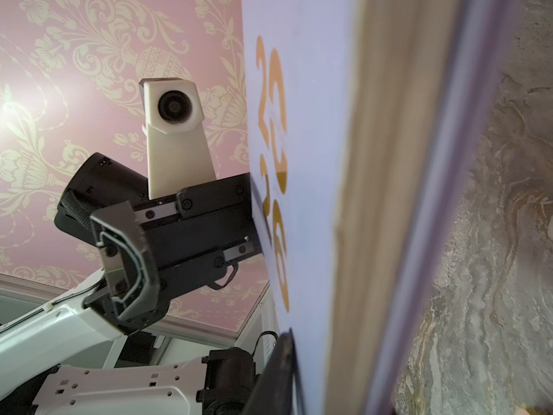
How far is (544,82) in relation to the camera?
0.854ft

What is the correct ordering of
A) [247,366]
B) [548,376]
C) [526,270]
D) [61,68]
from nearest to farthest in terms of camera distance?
[548,376] → [526,270] → [247,366] → [61,68]

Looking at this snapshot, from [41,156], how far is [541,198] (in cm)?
77.7

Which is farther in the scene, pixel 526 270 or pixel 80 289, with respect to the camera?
pixel 80 289

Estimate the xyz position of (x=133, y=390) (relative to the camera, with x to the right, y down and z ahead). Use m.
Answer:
(-0.179, 0.217, 0.424)

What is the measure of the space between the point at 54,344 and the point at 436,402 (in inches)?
14.98

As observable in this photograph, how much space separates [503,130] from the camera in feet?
0.95

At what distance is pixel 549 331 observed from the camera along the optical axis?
0.683 feet

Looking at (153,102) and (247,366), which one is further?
(247,366)

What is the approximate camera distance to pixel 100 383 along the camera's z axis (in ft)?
1.39

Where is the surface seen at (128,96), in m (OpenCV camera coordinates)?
(-0.267, -0.192, 0.563)

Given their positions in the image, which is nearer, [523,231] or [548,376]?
[548,376]

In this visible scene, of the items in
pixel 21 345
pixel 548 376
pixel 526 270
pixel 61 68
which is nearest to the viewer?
pixel 548 376

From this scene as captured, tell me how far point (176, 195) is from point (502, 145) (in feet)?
1.08

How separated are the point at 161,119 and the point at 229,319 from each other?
2.356 ft

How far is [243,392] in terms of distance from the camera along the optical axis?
437 mm

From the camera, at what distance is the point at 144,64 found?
53.9 centimetres

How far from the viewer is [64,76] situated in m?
0.54

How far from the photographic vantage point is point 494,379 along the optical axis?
0.24m

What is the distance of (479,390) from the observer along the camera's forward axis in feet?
0.80

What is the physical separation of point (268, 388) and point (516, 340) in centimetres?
26.0

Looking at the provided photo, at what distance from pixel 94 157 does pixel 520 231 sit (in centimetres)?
38.7

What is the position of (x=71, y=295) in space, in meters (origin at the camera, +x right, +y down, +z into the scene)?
(-0.208, 0.082, 0.342)
